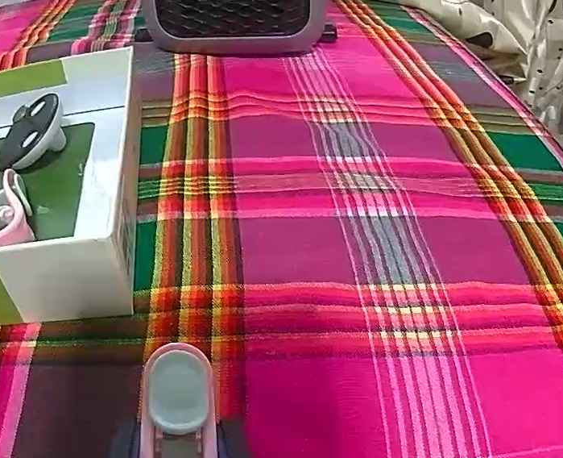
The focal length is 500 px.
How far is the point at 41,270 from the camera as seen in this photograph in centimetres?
13.0

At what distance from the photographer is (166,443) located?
99 millimetres

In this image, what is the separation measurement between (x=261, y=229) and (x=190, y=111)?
9.5 centimetres

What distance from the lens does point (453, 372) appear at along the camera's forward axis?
143 mm

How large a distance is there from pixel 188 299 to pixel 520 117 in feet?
0.771

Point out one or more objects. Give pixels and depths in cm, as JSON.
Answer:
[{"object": "pink clip", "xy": [177, 388], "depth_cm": 10.9}]

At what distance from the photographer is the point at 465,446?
124 mm

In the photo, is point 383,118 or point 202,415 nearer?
point 202,415

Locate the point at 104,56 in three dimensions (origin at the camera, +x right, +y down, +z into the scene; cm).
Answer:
(-8.5, -9.1, 23.0)

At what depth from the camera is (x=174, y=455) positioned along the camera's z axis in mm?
97

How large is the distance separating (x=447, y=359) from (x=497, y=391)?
1.9 centimetres

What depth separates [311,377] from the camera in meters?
0.138

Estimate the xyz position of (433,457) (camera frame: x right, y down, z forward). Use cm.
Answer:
(4.5, 6.0, 12.2)

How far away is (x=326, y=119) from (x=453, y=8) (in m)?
0.314

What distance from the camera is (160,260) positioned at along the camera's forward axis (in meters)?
0.170

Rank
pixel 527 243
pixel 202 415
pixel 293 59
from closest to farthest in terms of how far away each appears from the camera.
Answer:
1. pixel 202 415
2. pixel 527 243
3. pixel 293 59

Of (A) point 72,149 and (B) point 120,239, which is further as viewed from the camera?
(A) point 72,149

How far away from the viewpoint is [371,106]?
0.865 feet
